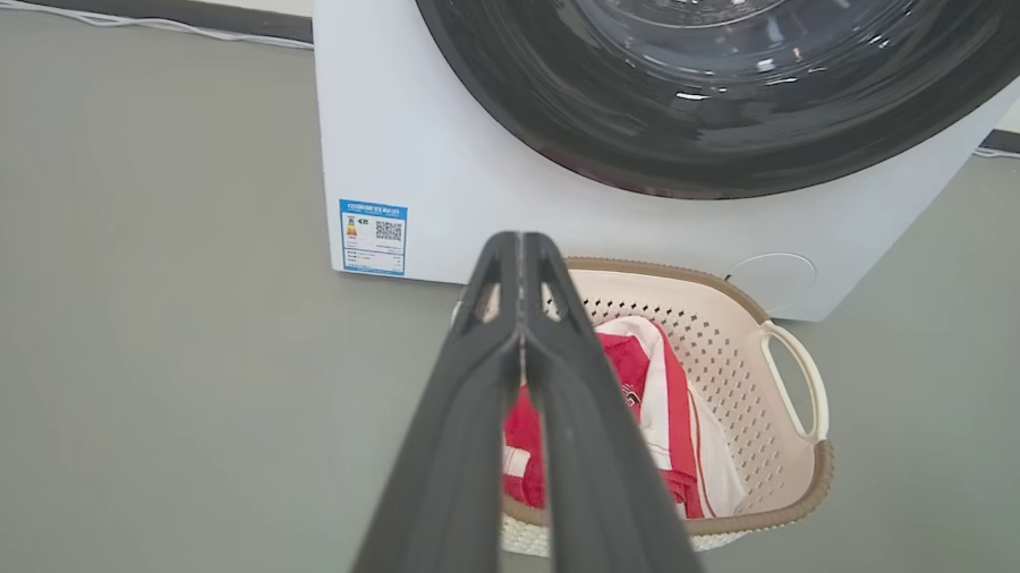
- Ignoring horizontal offset, is the basket located at 715,323 down or up from the blue-edged label in the frame?
- Down.
- Which side is the blue-edged label on compared to the basket located at 715,323 in the image, right or left?
- Left.
- Does the blue-edged label measure under 0.03 m across? Reply YES or NO.
- NO.
